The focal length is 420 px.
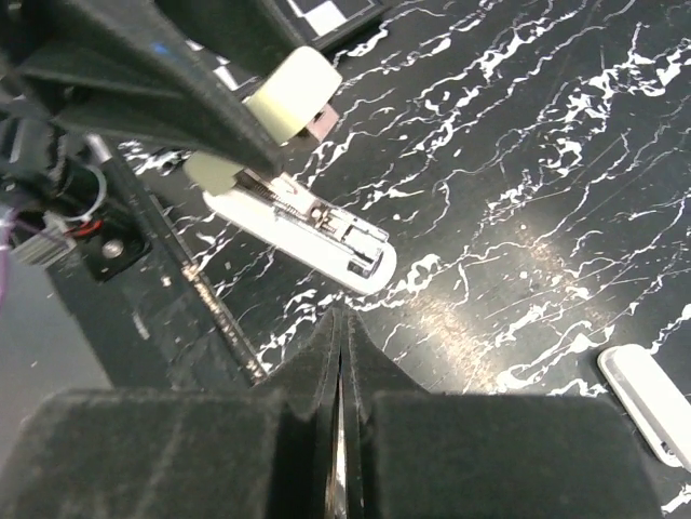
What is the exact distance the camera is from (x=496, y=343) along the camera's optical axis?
0.399 metres

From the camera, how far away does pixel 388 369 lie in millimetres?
92

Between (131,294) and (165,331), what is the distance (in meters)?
0.057

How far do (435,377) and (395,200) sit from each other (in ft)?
0.593

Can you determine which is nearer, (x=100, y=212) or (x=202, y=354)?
(x=202, y=354)

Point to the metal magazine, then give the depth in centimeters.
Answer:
(314, 231), 20.0 centimeters

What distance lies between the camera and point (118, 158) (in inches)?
18.98

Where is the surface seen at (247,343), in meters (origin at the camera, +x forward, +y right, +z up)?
(0.422, -0.098, -0.079)

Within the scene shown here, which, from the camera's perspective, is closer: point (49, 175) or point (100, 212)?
point (49, 175)

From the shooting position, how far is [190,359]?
424 mm

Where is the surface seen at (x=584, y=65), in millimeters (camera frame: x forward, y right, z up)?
(455, 260, 215)

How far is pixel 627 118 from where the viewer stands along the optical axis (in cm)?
43.7

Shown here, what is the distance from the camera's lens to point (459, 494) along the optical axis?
0.029 metres

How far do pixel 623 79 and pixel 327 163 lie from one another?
1.079 feet

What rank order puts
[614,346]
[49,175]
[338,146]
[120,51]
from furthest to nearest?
[338,146] → [614,346] → [49,175] → [120,51]

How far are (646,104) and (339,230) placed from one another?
0.426 m

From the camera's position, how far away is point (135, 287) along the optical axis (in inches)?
17.57

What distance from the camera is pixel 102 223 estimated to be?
456mm
